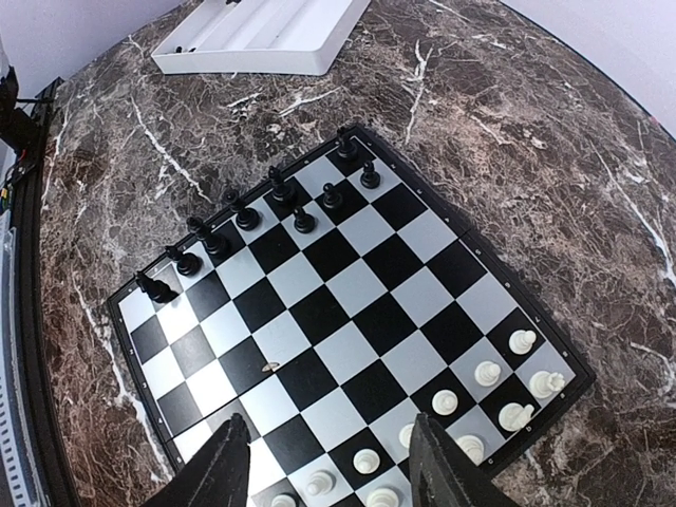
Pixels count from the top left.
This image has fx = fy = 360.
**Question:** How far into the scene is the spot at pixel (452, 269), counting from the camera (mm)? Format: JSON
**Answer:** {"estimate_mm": 239}

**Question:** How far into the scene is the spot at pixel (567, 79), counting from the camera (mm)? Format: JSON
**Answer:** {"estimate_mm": 311}

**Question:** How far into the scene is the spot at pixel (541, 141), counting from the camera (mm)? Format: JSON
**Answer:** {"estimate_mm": 286}

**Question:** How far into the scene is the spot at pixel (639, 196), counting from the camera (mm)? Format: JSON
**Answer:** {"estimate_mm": 244}

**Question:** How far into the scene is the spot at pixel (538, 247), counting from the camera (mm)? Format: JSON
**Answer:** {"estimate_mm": 249}

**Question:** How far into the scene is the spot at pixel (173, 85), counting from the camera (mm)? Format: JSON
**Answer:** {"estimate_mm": 426}

